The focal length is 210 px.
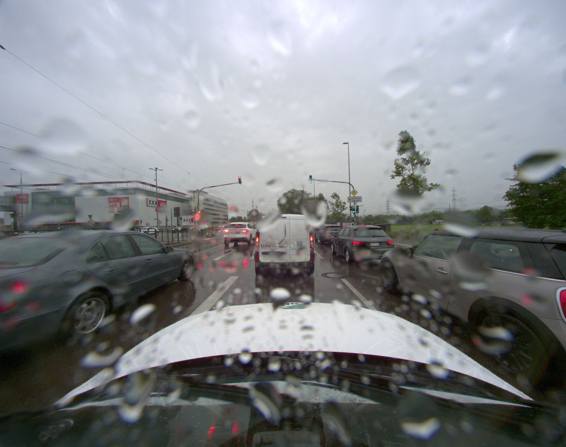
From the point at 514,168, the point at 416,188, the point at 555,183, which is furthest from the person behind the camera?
the point at 514,168

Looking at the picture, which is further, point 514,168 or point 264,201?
point 514,168

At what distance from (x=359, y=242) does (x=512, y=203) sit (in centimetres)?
3789

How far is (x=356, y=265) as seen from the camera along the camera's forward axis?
733 centimetres

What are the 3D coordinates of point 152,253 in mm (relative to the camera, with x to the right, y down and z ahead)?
(-2948, 681, 4628)

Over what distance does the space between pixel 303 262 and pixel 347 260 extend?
243 cm

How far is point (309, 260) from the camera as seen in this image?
5.89 m

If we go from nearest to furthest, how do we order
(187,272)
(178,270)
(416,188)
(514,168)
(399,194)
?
(178,270)
(187,272)
(416,188)
(399,194)
(514,168)

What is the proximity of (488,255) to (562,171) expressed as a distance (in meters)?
39.1

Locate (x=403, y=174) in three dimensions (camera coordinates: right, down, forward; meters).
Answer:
(9.25, -3.75, 16.87)

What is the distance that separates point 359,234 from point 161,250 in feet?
19.4

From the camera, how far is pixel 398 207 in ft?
70.2

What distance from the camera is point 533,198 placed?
2813cm

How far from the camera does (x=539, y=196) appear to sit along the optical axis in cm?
2788

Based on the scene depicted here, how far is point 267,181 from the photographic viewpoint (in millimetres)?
5863

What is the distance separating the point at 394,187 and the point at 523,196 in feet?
84.8

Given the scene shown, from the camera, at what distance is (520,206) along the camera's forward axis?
30.3 meters

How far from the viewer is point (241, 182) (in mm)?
23234

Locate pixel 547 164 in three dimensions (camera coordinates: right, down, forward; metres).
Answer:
(36.03, -7.89, 29.26)

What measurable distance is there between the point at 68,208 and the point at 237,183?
1522cm

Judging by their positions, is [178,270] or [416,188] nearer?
[178,270]

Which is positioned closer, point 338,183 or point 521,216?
point 338,183

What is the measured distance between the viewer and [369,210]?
22.7 m
